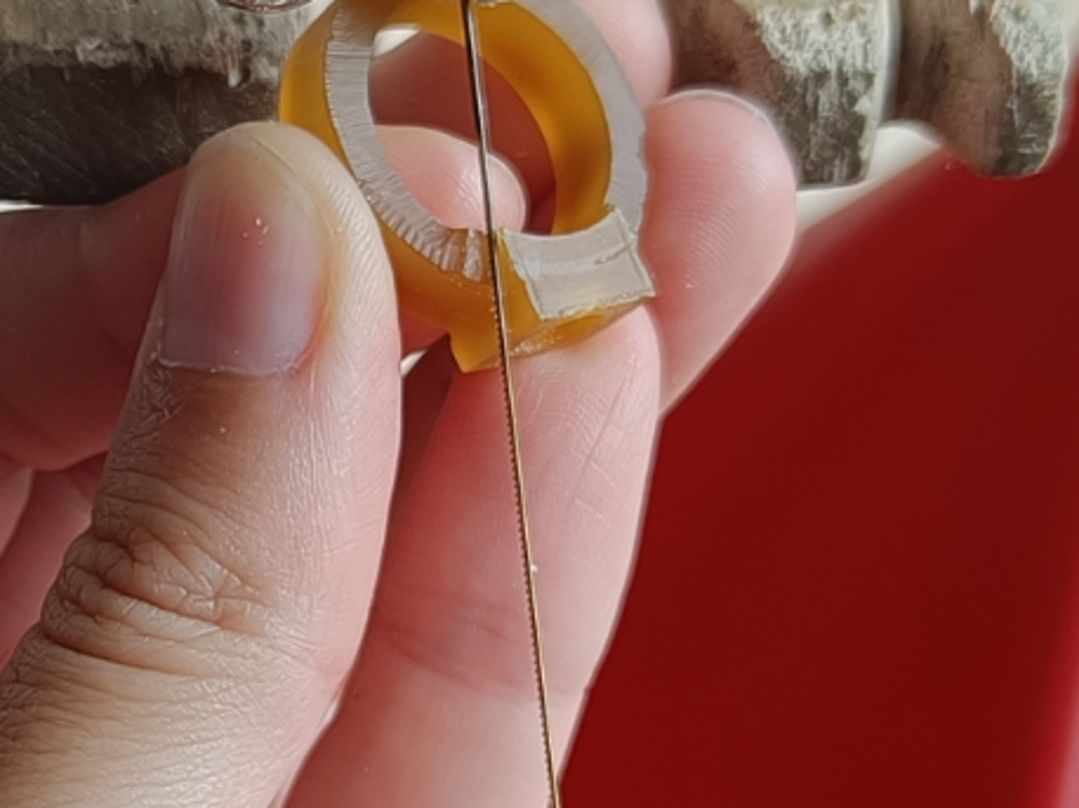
What's your best estimate of how long the ring hole near [448, 114] is?
1.9 cm
